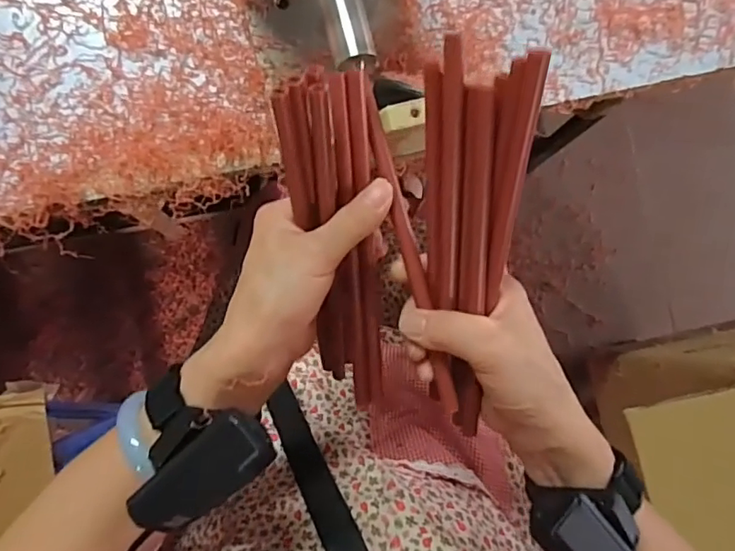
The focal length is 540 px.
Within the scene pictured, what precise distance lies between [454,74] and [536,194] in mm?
989

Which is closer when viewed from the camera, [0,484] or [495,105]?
[495,105]

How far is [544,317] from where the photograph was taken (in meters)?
1.162

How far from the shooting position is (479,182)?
0.275 m

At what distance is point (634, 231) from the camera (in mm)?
1213

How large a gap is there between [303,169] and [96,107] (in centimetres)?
18.1

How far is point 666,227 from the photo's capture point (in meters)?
1.212

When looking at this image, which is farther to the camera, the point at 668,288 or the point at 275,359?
the point at 668,288

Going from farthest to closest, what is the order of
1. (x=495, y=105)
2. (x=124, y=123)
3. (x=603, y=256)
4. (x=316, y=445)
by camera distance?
(x=603, y=256), (x=316, y=445), (x=124, y=123), (x=495, y=105)

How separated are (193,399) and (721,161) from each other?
128.3 cm

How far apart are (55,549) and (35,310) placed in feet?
3.027

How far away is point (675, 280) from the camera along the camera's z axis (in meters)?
1.212

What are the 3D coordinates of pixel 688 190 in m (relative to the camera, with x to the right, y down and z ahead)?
(0.709, -0.188, 1.203)

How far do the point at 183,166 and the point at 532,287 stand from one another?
3.057 ft

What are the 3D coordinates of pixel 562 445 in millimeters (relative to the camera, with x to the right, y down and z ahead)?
(110, 96, 306)

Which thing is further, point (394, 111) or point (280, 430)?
point (280, 430)

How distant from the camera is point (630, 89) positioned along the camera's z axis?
1.315 ft

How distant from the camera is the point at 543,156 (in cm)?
104.2

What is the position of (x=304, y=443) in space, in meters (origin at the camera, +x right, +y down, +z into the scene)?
(-0.049, 0.131, 0.425)

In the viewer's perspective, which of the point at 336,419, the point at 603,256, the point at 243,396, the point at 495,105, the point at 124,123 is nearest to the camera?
the point at 495,105

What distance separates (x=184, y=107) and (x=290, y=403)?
24.6 centimetres

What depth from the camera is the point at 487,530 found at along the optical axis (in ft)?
1.265

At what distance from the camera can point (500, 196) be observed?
10.81 inches
